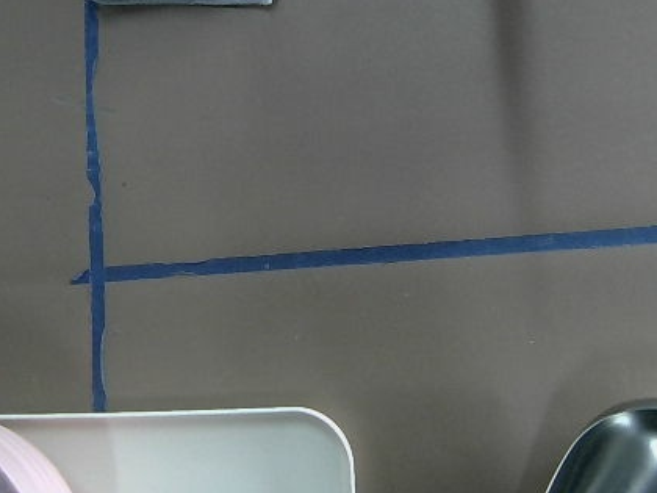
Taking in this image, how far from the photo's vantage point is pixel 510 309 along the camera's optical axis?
0.42 metres

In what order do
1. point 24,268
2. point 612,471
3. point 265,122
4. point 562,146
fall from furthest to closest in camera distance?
point 24,268, point 265,122, point 562,146, point 612,471

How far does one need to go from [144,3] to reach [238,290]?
199mm

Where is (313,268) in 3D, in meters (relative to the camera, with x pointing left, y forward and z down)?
(0.009, 0.445, 0.013)

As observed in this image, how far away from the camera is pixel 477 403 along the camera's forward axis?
42.2cm

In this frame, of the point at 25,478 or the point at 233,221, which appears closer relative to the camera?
the point at 25,478

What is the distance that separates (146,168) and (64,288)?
95 millimetres

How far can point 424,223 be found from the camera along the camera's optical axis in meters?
0.43

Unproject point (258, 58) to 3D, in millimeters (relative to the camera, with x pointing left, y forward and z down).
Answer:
(44, 459, -120)

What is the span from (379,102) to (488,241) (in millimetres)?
108

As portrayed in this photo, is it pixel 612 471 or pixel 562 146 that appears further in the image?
pixel 562 146

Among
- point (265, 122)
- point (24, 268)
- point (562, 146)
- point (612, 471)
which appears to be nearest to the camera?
point (612, 471)

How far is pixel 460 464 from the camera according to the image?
0.42 metres

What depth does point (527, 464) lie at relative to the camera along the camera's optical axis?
0.41 metres

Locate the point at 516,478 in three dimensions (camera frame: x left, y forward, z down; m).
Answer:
(-0.108, 0.415, 0.132)

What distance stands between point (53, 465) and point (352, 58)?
319mm

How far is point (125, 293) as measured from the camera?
1.543 ft

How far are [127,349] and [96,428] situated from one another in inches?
2.05

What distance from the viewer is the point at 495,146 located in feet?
1.40

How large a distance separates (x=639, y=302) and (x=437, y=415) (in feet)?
0.43

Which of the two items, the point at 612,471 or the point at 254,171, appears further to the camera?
the point at 254,171

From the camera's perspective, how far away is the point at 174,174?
1.534 feet

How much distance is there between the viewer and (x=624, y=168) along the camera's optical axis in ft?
1.34
